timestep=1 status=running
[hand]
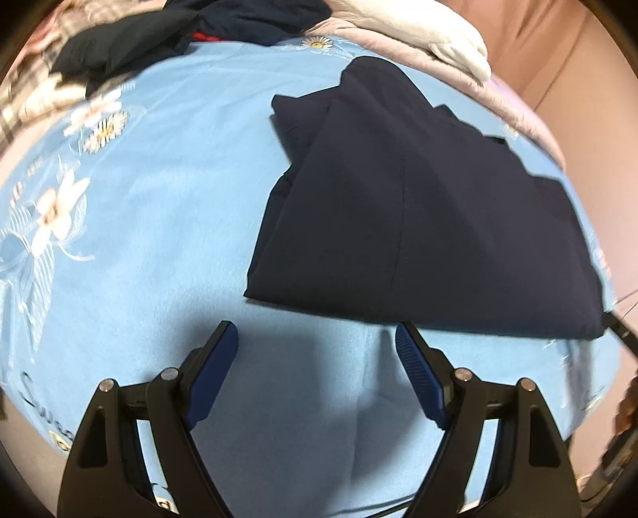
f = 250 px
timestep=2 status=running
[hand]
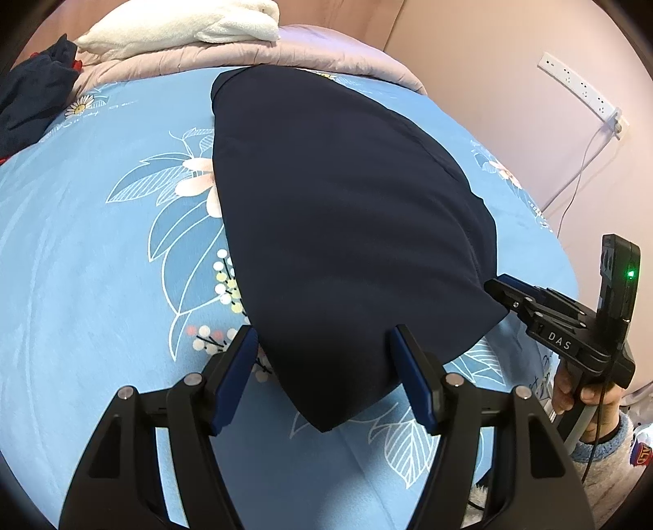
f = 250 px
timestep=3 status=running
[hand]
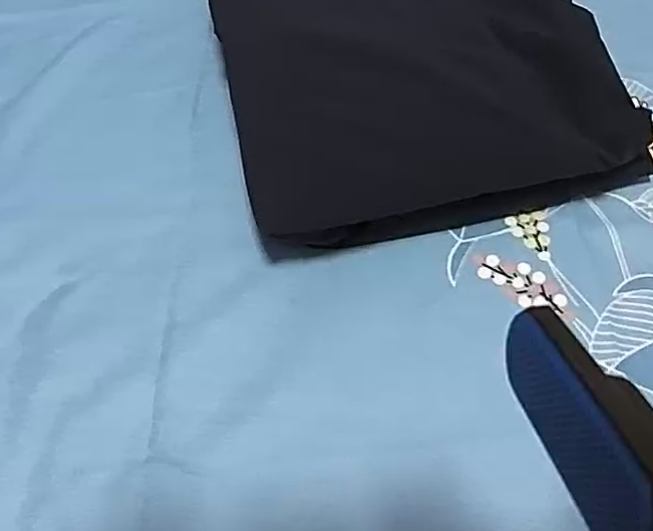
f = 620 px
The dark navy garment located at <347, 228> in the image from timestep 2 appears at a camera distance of 14.8 centimetres.
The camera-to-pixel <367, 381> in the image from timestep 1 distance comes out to 11.5 centimetres.
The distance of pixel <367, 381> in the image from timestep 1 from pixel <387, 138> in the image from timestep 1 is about 16.1 centimetres.
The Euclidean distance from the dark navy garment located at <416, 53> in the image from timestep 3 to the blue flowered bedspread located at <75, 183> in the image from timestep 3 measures 22.8 centimetres.
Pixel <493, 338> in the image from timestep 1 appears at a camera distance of 13.8 centimetres.
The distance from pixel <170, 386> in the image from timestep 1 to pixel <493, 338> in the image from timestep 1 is 18.8 centimetres.
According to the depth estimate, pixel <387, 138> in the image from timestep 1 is 16.2 centimetres from the camera.
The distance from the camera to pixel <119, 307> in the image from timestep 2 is 12.2 centimetres.
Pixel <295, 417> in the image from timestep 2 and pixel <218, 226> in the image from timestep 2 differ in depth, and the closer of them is pixel <295, 417> in the image from timestep 2.
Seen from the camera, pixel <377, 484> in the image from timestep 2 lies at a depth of 10.6 centimetres.
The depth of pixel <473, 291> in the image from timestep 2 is 14.5 centimetres.
